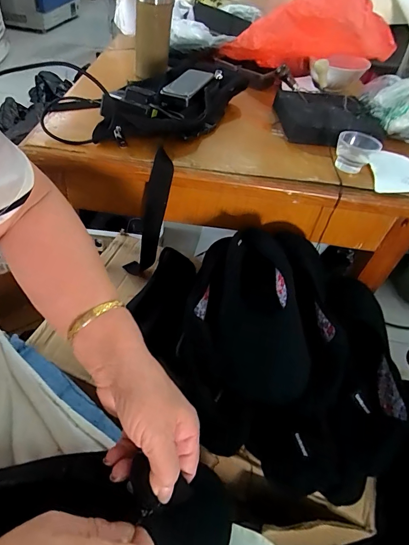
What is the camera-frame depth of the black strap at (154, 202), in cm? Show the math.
Edges: (165, 151), (140, 271)
Actual size parallel to the image plane: about 19.9 cm
Size in pixels = sqrt((165 - 140)^2 + (271 - 151)^2) = 123 px
Focal length: about 340 px
Depth = focal length * actual size / size in pixels = 340 * 19.9 / 123 = 55.0 cm
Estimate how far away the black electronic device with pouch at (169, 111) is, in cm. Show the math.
Edges: (102, 98), (247, 87)
Actual size parallel to the image plane: about 24.1 cm
Size in pixels = sqrt((247 - 102)^2 + (98 - 87)^2) = 145 px
Depth = focal length * actual size / size in pixels = 340 * 24.1 / 145 = 56.5 cm
